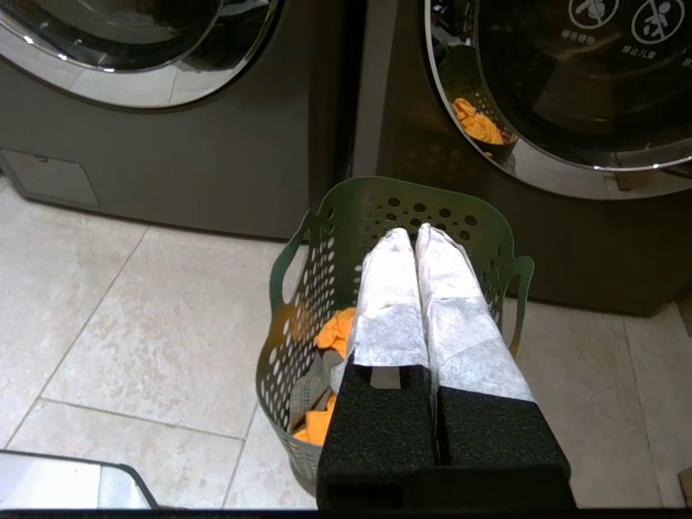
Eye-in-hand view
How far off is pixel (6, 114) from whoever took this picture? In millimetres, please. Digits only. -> 878
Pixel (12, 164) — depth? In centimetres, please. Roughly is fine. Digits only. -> 98
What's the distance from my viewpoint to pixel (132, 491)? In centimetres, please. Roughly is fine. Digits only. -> 48
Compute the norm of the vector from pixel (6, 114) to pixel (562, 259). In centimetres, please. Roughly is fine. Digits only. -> 106
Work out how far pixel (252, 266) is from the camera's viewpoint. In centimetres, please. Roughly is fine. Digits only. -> 100
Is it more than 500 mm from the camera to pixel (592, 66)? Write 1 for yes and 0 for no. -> 1
